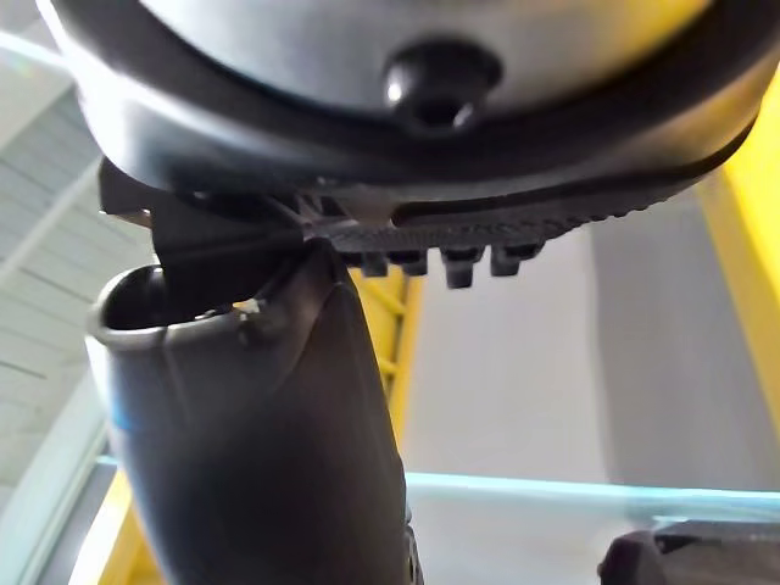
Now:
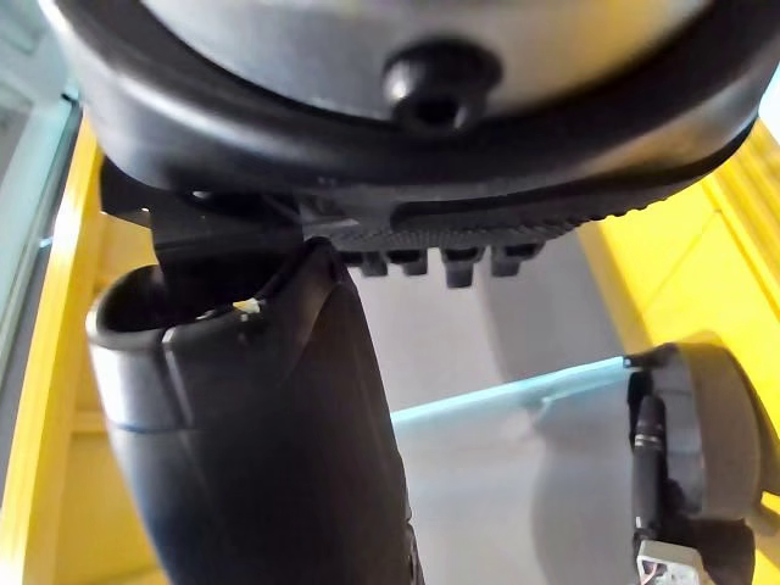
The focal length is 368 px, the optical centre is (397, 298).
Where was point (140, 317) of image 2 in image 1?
on the gripper
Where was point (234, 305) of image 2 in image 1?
on the gripper
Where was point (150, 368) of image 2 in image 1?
moved
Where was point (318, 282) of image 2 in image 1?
on the gripper
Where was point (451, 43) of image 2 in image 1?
on the gripper
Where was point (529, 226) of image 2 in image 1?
on the gripper
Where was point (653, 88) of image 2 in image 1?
on the gripper
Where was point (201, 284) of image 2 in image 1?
on the gripper
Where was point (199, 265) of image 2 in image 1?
on the gripper
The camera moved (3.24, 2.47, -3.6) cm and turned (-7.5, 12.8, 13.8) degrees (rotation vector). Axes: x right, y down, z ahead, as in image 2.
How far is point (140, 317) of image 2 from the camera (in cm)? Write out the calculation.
Match in image 1: it moves with the camera, so can't triangulate
Estimated depth: about 6.7 cm
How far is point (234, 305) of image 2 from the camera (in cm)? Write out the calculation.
Match in image 1: it moves with the camera, so can't triangulate
Estimated depth: about 6.2 cm
